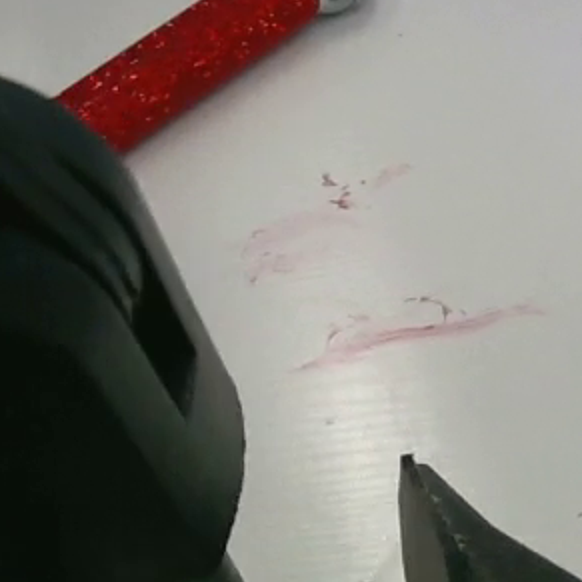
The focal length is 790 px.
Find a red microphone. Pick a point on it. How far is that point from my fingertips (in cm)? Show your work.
Where the fingertips would meet: at (287, 484), depth ≈ 14.9 cm
Red microphone: at (135, 95), depth ≈ 38.1 cm
Forward = object depth − fingertip depth = 38.1 − 14.9 = 23.2 cm
Right of the fingertips ≈ -8.4 cm
Down from the fingertips ≈ -15.9 cm
Total distance = √(forward² + right² + down²) = √(23.2² + (-8.4)² + (-15.9)²) = 29.4 cm
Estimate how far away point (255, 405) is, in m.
0.341
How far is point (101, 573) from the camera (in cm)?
7.8
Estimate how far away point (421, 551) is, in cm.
12.0
